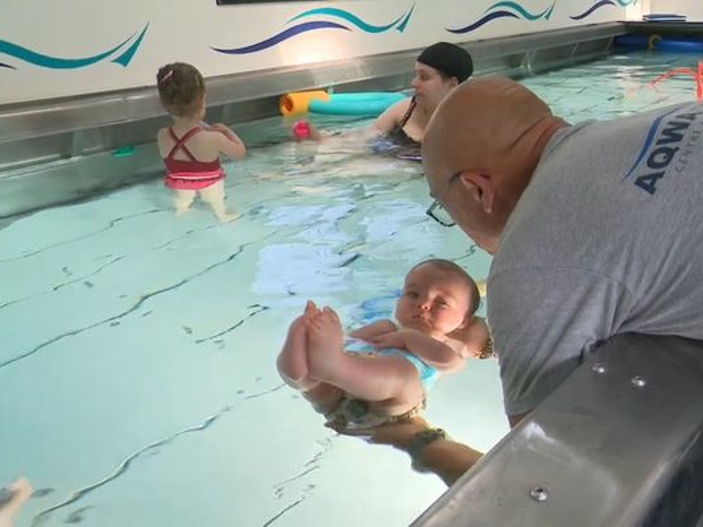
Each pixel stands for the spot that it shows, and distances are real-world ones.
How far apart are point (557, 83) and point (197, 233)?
5.76 m

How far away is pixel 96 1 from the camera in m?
5.80

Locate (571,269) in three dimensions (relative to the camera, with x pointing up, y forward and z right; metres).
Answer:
(-0.01, 1.21, 0.32)

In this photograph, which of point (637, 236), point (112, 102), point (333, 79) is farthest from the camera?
point (333, 79)

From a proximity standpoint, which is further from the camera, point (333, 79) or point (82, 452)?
point (333, 79)

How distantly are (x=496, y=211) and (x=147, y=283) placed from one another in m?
2.21

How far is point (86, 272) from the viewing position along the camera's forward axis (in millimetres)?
3525

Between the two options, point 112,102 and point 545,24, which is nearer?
point 112,102

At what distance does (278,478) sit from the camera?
85.8 inches

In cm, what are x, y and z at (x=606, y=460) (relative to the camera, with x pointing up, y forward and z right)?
(-22, 93, 29)

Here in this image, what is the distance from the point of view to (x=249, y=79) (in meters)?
6.66

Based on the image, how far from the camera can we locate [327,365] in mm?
2163

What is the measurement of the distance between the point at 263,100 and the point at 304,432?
4.98 m

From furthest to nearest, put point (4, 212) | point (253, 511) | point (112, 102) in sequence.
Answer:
point (112, 102)
point (4, 212)
point (253, 511)

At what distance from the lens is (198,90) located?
14.9 feet

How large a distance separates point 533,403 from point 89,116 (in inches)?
190

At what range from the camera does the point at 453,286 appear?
2664mm

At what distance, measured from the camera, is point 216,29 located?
669 cm

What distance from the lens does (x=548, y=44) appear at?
1028 centimetres

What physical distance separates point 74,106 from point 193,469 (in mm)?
3851

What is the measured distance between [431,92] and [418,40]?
12.9 feet

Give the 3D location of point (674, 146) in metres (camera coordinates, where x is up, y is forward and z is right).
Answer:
(0.18, 1.25, 0.49)

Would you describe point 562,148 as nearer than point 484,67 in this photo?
Yes
